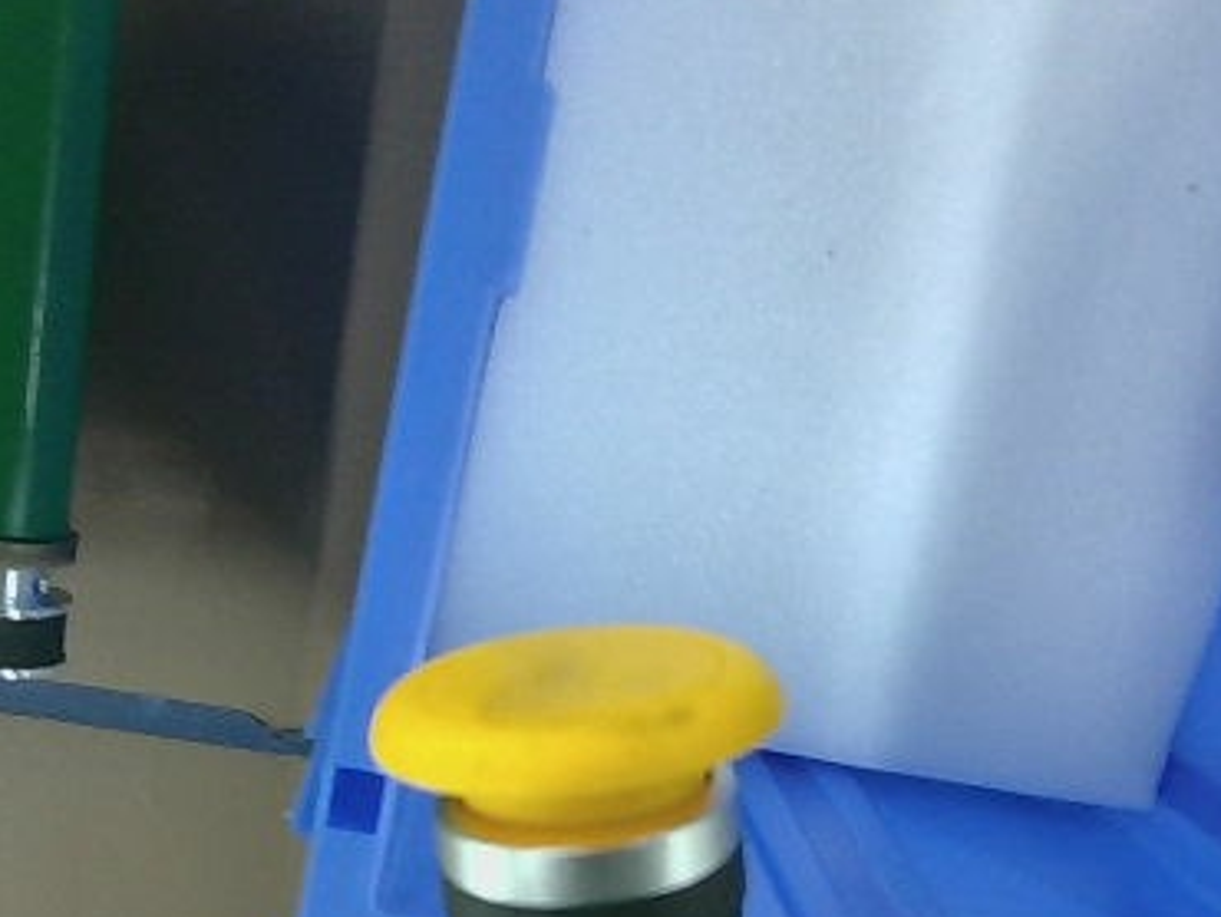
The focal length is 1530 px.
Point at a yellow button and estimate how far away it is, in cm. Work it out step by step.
Location: (569, 737)
Endpoints: (371, 735), (770, 735)
Size in pixels = 770 - 371 = 399 px
True size ≈ 4.0 cm
Depth = focal length × true size / size in pixels = 1530 × 4.0 / 399 = 15.3 cm
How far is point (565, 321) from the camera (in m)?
0.329
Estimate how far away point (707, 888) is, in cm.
14.9
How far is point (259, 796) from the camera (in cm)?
38.5
